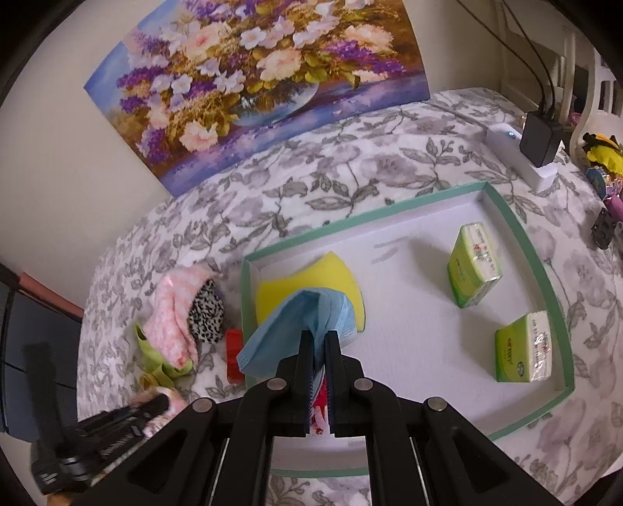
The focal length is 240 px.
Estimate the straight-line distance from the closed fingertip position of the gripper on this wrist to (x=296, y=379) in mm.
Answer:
49

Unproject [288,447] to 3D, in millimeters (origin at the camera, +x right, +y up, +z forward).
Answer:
(-26, -167, 187)

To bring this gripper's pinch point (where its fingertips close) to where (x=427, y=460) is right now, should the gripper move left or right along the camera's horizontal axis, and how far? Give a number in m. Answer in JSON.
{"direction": "right", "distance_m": 0.031}

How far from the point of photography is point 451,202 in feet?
0.729

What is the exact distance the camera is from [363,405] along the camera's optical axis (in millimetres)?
68

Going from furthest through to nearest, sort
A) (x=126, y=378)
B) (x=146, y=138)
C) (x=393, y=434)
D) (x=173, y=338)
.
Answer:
(x=146, y=138), (x=126, y=378), (x=173, y=338), (x=393, y=434)

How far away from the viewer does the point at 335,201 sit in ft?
0.955

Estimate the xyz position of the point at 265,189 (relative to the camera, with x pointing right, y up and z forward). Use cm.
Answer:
(-7.9, 13.2, 35.2)

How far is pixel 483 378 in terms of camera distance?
154 mm

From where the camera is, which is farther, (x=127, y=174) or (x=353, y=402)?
(x=127, y=174)

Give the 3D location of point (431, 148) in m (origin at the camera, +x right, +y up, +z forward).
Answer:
(0.162, 0.177, 0.273)

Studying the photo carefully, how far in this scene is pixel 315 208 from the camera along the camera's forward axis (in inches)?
11.71

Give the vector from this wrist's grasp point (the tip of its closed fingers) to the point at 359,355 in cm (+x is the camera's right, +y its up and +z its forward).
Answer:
(3.8, -3.7, 7.5)

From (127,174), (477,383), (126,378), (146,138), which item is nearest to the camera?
(477,383)

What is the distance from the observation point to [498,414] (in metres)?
0.133

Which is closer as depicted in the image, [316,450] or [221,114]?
[316,450]

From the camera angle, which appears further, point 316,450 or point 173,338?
point 173,338

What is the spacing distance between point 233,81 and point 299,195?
0.250 metres

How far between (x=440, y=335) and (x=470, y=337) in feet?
0.094

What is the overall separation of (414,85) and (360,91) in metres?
0.104

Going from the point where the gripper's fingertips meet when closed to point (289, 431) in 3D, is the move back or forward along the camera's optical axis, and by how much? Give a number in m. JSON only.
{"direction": "back", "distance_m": 0.067}

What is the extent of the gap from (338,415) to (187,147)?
0.506m

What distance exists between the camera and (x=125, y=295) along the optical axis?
0.408 metres

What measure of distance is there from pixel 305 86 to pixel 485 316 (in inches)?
16.50

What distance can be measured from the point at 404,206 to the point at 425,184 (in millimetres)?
67

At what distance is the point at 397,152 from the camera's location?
0.289 m

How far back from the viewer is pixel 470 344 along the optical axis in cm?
17.0
